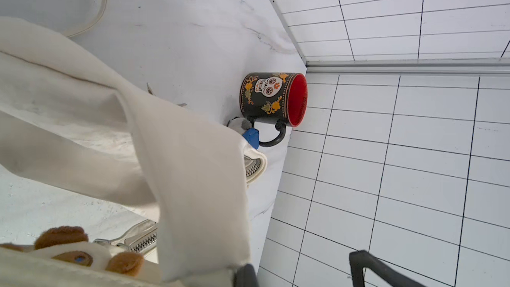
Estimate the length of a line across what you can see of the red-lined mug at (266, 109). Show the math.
Real size ≈ 13.9 cm
Edges: (240, 109), (305, 109)
Size in pixels = 305 - 240 = 65 px
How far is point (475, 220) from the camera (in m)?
0.57
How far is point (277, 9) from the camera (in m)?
0.64
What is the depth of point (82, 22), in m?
0.29
